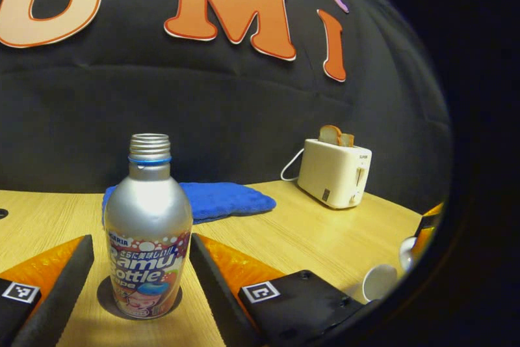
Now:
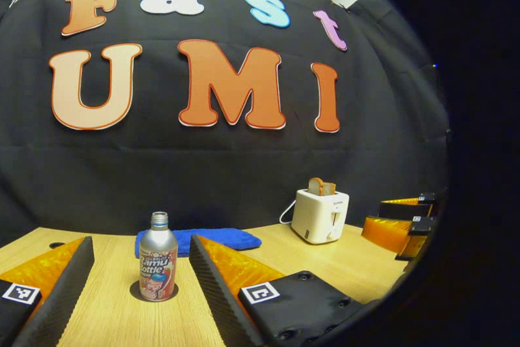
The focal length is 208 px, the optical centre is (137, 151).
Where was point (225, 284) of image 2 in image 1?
on the gripper
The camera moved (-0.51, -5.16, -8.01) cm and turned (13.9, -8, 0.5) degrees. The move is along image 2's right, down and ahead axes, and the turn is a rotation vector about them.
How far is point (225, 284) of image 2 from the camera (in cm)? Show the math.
In image 1: it moves with the camera, so can't triangulate
Depth ≈ 7.6 cm
